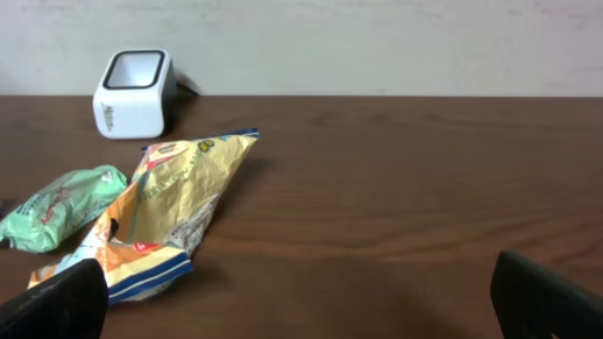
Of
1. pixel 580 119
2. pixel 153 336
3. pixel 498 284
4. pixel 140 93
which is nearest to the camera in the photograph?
pixel 498 284

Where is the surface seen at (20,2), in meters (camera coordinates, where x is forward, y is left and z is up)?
(0.547, 0.425, 0.252)

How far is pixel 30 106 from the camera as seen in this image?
1.925 feet

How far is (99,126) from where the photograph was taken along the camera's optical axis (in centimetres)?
47.9

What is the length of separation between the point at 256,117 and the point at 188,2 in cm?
19.7

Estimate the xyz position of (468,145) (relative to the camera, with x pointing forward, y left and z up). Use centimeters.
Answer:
(46.7, -20.5, 3.0)

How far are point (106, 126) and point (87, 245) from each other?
0.897ft

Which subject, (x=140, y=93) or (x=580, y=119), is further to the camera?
(x=580, y=119)

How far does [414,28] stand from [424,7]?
31mm

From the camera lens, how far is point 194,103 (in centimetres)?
58.8

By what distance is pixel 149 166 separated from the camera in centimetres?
33.4

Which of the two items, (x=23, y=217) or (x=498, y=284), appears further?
(x=23, y=217)

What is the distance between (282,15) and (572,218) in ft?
1.42

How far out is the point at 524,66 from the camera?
1.877 feet

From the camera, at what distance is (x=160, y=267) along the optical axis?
0.25m

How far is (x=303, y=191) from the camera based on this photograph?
0.40m

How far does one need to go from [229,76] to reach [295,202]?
0.30 meters

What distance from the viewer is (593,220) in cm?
35.0

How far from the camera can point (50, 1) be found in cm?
54.4

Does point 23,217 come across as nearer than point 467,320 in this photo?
No

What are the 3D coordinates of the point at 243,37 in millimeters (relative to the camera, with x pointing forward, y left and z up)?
(564, 88, 200)

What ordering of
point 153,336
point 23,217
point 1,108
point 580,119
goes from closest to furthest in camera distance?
1. point 153,336
2. point 23,217
3. point 580,119
4. point 1,108

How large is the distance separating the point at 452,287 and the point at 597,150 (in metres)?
0.30
